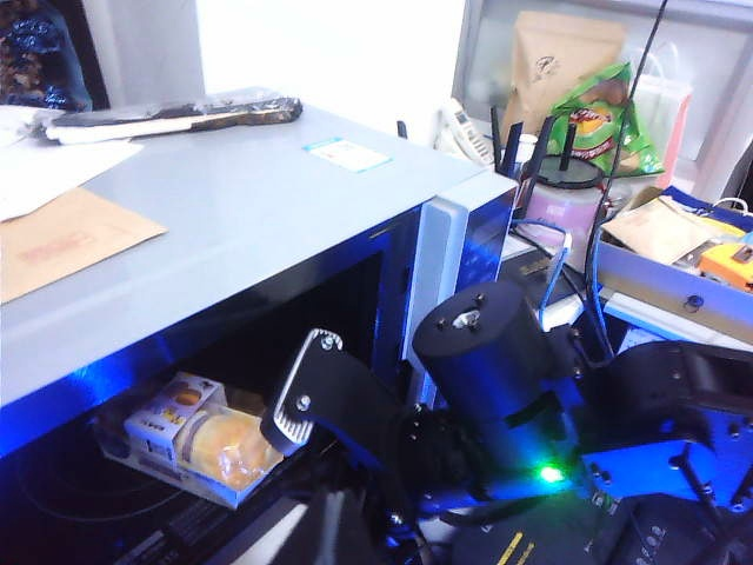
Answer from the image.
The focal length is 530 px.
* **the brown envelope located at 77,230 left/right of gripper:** Left.
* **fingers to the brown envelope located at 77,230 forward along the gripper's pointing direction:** 208 millimeters.
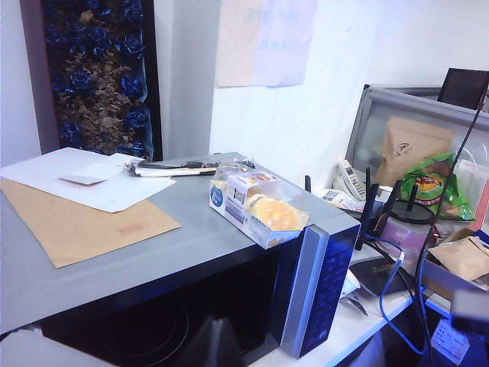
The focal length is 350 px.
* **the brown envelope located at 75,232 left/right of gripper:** Left.
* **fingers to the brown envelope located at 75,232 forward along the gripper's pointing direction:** 247 millimeters.
